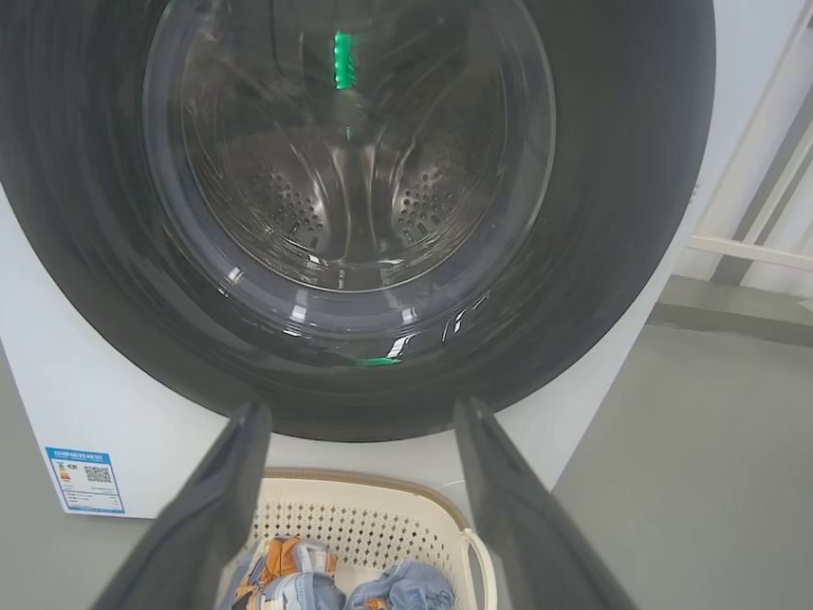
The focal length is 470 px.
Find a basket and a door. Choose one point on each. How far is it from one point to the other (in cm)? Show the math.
Basket: pixel (377, 510), depth ≈ 51.9 cm
Door: pixel (603, 237), depth ≈ 34.0 cm
Offset across the image ≈ 31.6 cm
Depth offset = 51.9 − 34.0 = 17.9 cm
Total distance = √(offset across the image² + depth offset²) = √(31.6² + 17.9²) = 36.3 cm
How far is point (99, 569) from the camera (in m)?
0.50
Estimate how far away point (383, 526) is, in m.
0.53
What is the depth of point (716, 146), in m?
0.35
